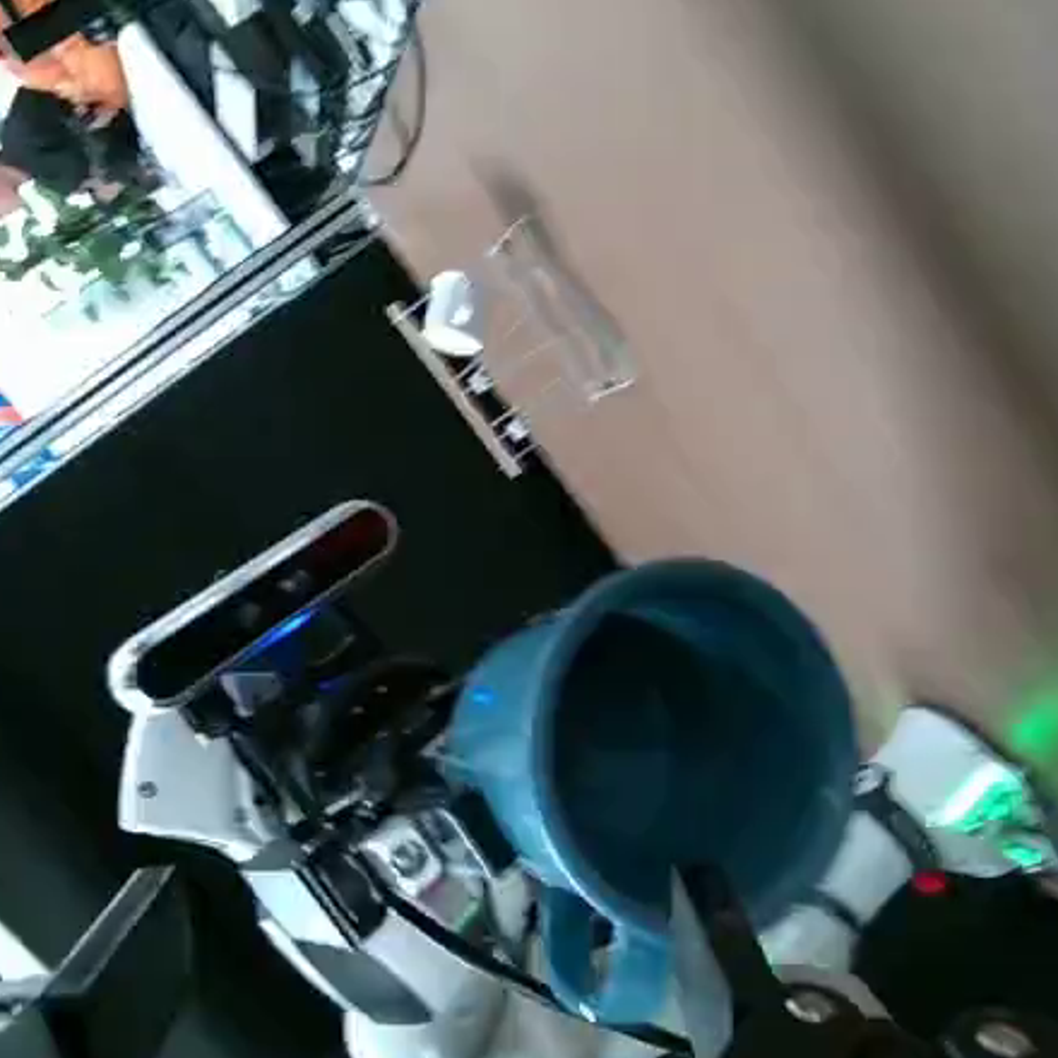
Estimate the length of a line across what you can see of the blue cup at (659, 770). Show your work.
Actual size ≈ 7.6 cm
Endpoints: (563, 611), (753, 923)
Size in pixels = √((753 − 563)² + (923 − 611)²) = 365 px
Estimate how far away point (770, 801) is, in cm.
21.1
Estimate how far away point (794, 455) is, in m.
0.935
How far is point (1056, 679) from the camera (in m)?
0.823
